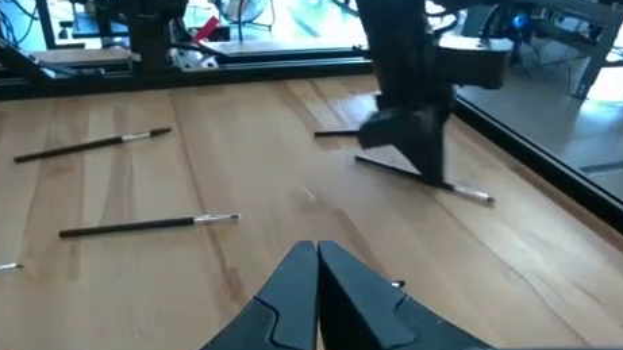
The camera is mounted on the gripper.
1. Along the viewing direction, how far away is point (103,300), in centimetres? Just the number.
28.7
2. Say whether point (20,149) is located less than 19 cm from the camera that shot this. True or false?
False.
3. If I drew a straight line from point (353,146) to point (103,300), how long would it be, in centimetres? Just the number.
30.5
